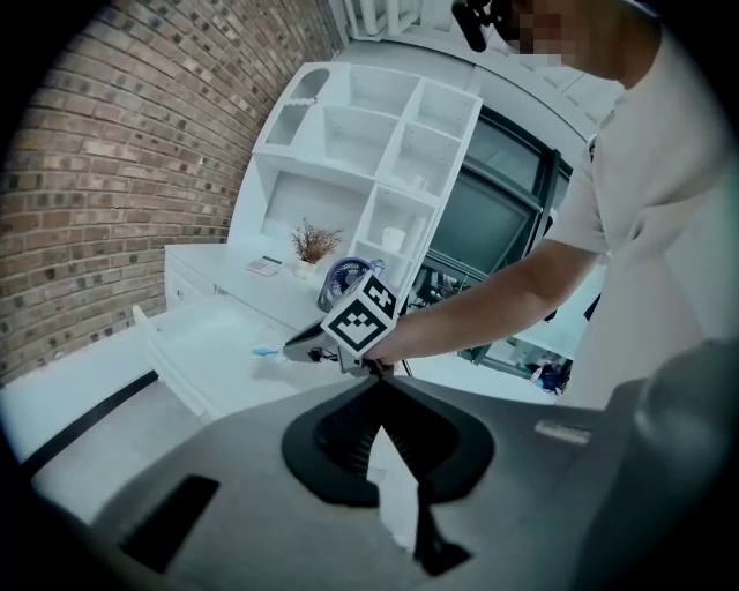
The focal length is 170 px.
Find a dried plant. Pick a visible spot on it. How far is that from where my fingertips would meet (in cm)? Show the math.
Where the fingertips would meet: at (384, 374), depth ~ 11.0 cm
Dried plant: at (314, 242), depth ~ 69.1 cm
Forward = object depth - fingertip depth = 69.1 - 11.0 = 58.1 cm
Right of the fingertips ~ -25.0 cm
Down from the fingertips ~ -26.7 cm
Straight-line distance = sqrt(forward**2 + right**2 + down**2) = sqrt(58.1**2 + (-25.0)**2 + (-26.7)**2) = 68.7 cm
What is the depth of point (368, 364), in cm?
24.8
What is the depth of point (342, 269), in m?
0.538
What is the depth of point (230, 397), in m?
0.277
